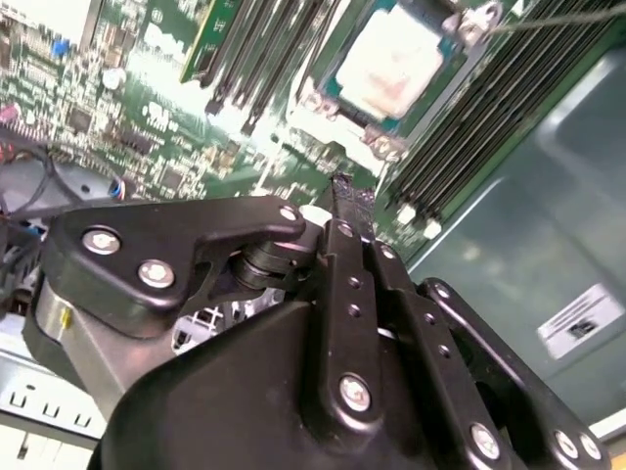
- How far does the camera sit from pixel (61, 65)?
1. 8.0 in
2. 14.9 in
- 1.
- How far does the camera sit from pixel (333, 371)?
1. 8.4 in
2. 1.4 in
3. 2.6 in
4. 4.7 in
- 3.
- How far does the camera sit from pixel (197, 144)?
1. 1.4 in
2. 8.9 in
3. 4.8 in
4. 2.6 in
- 2.
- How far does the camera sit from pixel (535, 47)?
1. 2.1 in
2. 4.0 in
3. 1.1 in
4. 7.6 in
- 4.
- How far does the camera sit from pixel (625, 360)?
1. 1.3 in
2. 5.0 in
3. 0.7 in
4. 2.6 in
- 2.
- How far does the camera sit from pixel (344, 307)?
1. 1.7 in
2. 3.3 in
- 2.
